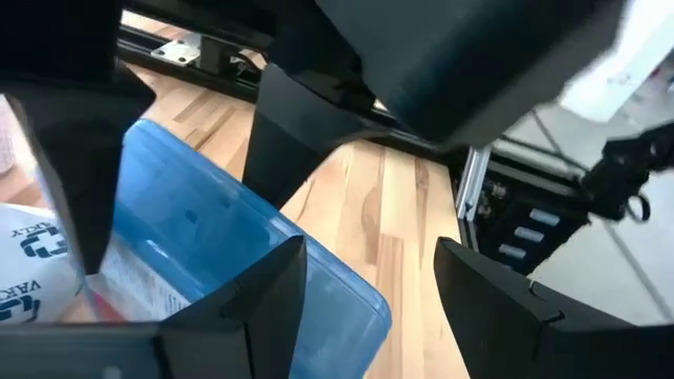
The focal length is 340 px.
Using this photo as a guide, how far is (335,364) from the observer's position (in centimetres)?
10.8

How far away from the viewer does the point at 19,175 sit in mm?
289

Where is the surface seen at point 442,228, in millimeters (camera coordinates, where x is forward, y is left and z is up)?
(432, -130, -45)

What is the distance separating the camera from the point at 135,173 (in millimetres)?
136

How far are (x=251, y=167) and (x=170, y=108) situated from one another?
1.077 feet

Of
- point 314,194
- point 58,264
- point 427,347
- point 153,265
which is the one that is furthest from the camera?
point 314,194

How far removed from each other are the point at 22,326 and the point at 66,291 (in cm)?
21.6

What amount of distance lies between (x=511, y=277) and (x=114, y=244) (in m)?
0.135

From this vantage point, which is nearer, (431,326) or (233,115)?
(431,326)

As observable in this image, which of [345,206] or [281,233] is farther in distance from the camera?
[345,206]

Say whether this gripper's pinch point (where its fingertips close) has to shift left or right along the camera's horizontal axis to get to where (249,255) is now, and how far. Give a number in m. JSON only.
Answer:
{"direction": "left", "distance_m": 0.043}

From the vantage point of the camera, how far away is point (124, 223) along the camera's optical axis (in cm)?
12.6

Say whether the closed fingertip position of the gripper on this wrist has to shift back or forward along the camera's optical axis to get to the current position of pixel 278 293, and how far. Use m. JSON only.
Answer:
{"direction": "back", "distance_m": 0.034}

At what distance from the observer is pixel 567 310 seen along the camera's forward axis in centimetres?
6.2

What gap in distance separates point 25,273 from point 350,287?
18.9 cm

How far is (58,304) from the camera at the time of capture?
0.199m

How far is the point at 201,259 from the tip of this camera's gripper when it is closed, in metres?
0.061

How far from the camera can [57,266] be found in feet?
0.649

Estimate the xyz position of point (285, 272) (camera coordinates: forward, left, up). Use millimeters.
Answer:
(81, 13, -19)

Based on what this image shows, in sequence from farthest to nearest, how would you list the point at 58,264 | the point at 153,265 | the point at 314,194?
the point at 314,194, the point at 58,264, the point at 153,265

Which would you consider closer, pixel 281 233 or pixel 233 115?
pixel 281 233

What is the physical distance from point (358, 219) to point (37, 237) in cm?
27.7

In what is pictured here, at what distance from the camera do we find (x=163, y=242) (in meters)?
0.124

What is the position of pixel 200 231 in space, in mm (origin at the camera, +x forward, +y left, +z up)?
(127, 52, -14)

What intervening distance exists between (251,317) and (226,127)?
0.405m

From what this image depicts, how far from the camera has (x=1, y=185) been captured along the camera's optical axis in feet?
0.911

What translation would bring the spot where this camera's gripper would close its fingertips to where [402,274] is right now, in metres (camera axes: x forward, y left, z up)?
(0.245, -0.055, -0.065)
